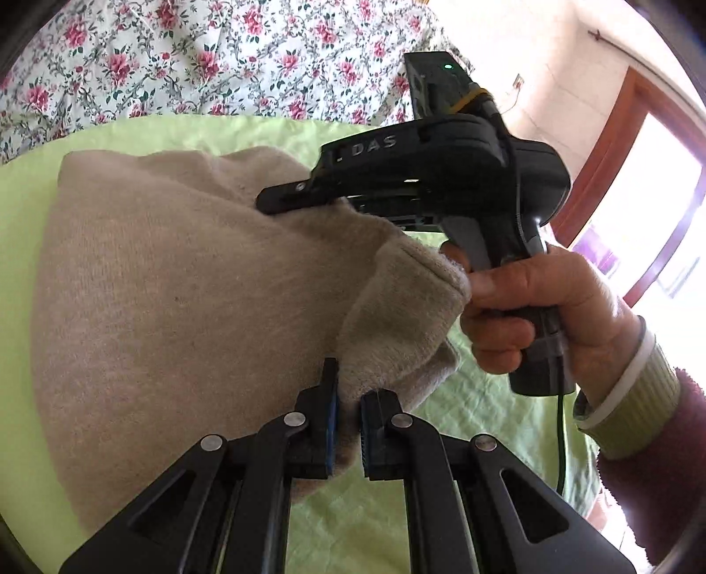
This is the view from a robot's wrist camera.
What's the camera's distance to point (319,447) in centimeters? Format: JSON
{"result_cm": 6.5}
In the actual world, point (484,112) is how far from point (441,484) in centimeters? Format: JSON
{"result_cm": 15.3}
Between point (502,338) and point (441,484), which is at greater depth? Format: JSON
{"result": "point (502,338)"}
